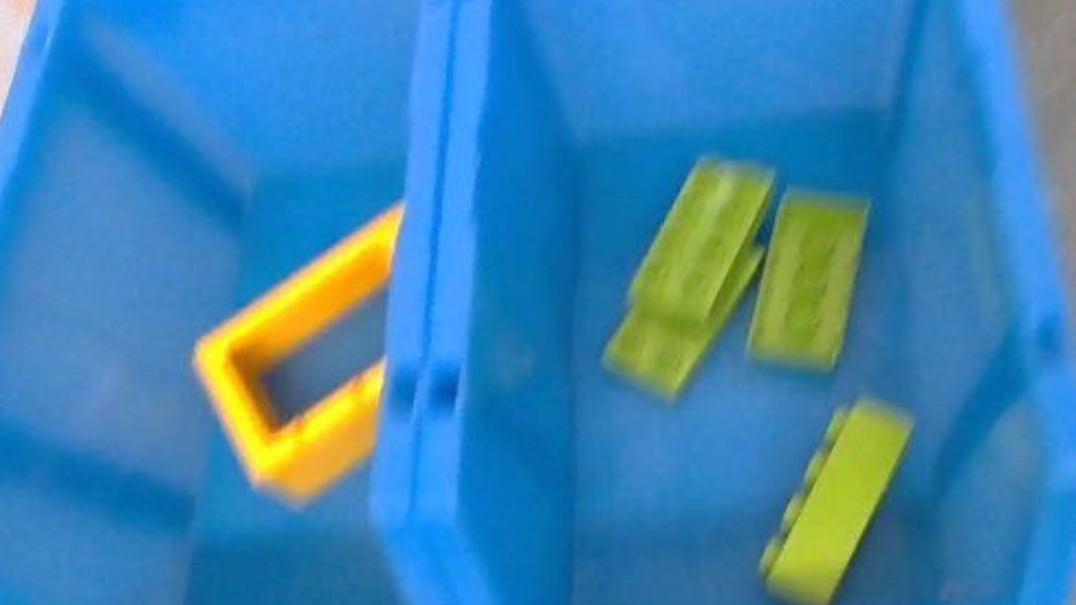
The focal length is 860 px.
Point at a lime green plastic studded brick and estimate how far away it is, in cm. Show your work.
Position in the image: (819, 227)
Edge pixels: (767, 270), (853, 287)
Span in the image = √((853 − 767)² + (287 − 270)²) = 88 px
Real span ≈ 3.2 cm
Distance from the camera = focal length × real span ÷ span in the image = 860 × 3.2 ÷ 88 = 31.3 cm
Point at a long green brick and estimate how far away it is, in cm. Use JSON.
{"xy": [656, 353], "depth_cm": 31.0}
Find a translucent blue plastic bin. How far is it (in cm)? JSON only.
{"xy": [520, 67], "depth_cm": 28.0}
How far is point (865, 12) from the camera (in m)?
0.298
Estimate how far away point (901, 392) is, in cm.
30.2
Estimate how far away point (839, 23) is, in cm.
30.5
